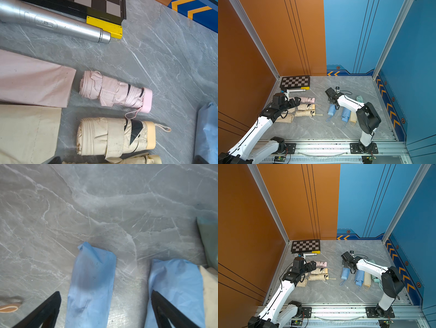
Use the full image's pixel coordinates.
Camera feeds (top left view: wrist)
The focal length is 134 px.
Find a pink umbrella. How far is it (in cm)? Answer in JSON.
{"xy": [115, 90], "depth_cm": 26.3}
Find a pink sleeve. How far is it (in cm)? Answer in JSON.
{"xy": [3, 75], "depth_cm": 21.6}
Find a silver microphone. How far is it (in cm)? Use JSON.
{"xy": [40, 17], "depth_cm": 25.2}
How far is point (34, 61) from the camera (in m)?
0.241
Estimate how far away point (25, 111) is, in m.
0.202
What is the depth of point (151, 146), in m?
0.275
